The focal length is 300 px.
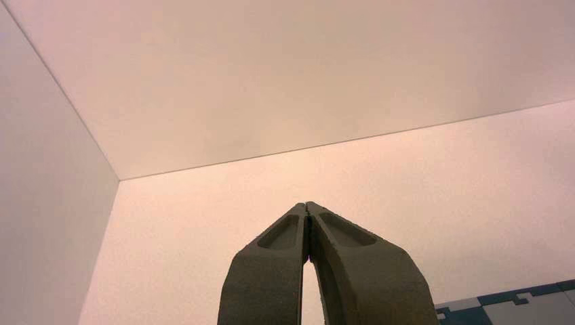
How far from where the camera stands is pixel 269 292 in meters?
0.07

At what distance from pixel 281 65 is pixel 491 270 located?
468 millimetres

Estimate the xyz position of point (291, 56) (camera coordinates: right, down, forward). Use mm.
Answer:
(8, -185, 504)

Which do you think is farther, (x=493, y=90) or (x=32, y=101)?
(x=493, y=90)

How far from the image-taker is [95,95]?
0.49m

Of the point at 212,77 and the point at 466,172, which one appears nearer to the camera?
the point at 212,77

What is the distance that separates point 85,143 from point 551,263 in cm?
79.3

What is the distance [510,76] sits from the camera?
2.029ft

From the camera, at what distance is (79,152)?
19.90 inches

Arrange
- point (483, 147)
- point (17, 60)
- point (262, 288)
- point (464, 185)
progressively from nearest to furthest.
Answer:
1. point (262, 288)
2. point (17, 60)
3. point (464, 185)
4. point (483, 147)

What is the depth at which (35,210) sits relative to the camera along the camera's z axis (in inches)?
15.72

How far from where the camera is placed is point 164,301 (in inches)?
17.36

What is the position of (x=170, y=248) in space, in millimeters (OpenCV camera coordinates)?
(-200, 146, 502)

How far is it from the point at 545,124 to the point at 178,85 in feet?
2.58

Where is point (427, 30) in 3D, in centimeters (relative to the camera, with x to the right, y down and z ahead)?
(24.7, -23.6, 51.2)

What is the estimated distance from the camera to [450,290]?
0.43m

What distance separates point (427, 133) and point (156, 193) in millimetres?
597

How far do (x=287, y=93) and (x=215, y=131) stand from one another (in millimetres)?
159

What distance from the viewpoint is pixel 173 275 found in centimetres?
46.9

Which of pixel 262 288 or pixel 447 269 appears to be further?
pixel 447 269

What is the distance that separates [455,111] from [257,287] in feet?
2.36

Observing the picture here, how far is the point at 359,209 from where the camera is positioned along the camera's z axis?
0.53 metres

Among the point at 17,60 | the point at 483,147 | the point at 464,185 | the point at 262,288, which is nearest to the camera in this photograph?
the point at 262,288
